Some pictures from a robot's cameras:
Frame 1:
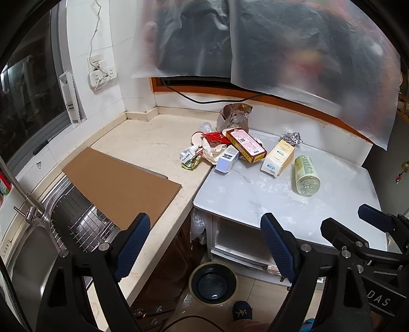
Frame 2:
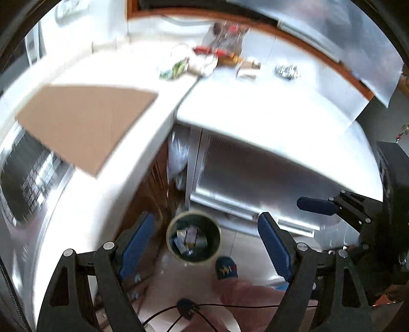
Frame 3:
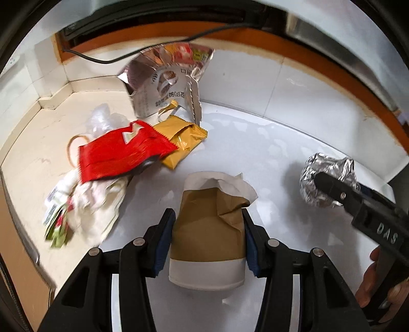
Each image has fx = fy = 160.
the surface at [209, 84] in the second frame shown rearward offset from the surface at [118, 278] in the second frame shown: 22 centimeters.
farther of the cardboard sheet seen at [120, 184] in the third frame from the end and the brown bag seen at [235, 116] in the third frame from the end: The brown bag.
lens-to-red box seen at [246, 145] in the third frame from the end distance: 40 centimeters.
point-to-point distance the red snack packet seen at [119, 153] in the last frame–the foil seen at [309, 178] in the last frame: 20 centimeters.
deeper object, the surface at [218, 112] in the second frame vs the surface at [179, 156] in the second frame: The surface at [179, 156] in the second frame.
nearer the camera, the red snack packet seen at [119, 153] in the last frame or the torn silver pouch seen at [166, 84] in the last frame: The red snack packet.
